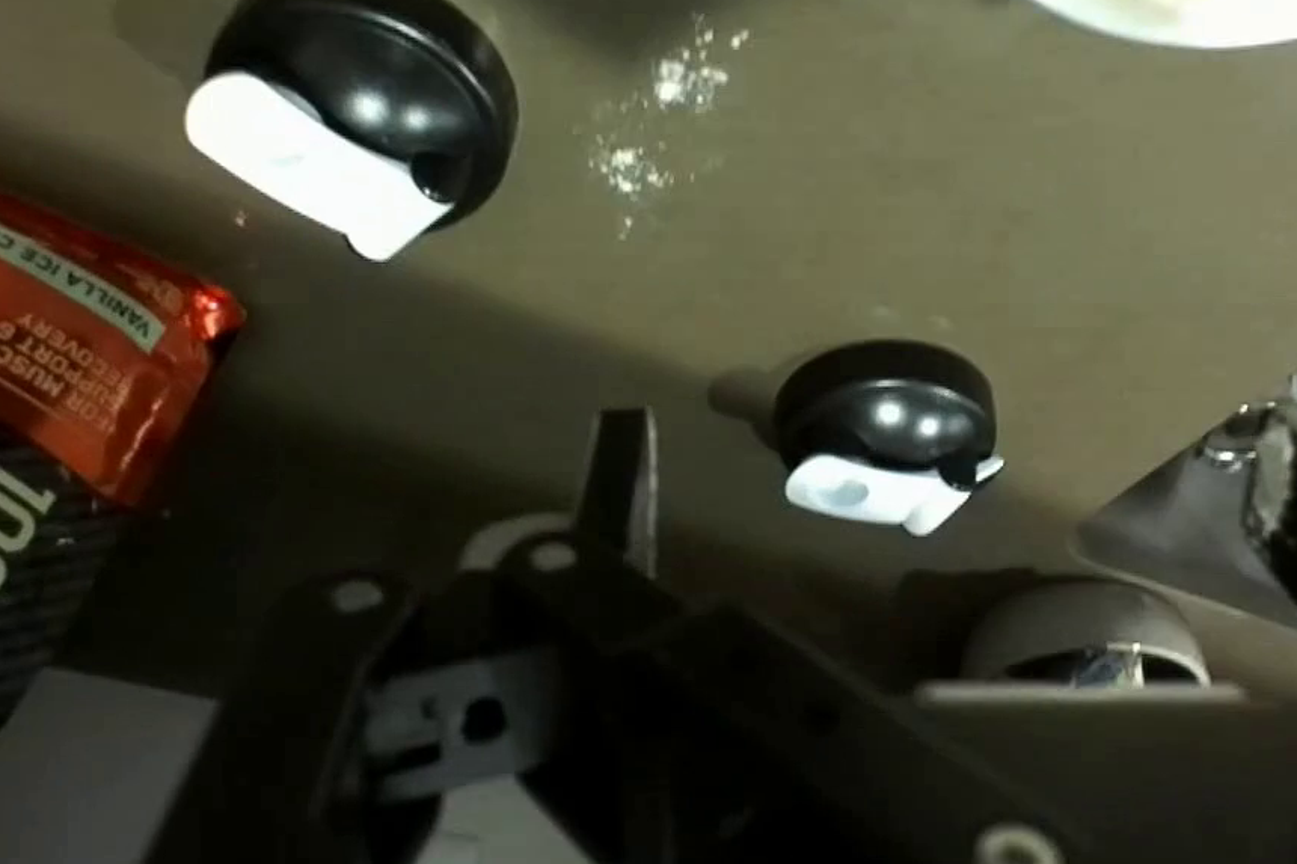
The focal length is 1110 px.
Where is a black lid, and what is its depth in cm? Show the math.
Location: (886, 388)
Opposite edges: (772, 406), (998, 457)
Size in pixels = sqrt((998 - 772)^2 + (457 - 406)^2) = 232 px
Real size ≈ 10.0 cm
Distance from the camera = focal length * real size / size in pixels = 1110 * 10.0 / 232 = 47.8 cm
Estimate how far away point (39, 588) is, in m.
0.354
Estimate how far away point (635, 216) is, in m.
0.406
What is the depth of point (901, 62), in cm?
35.4
